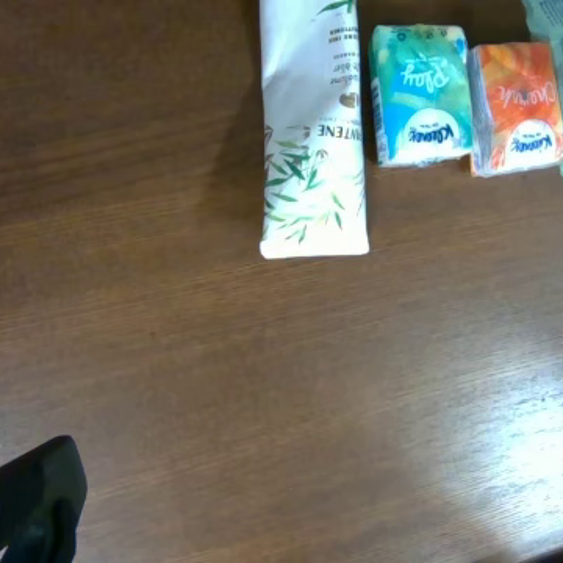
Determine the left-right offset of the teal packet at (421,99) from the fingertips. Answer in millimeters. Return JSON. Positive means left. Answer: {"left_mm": -47}
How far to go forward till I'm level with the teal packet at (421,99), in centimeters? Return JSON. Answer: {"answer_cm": 23.0}
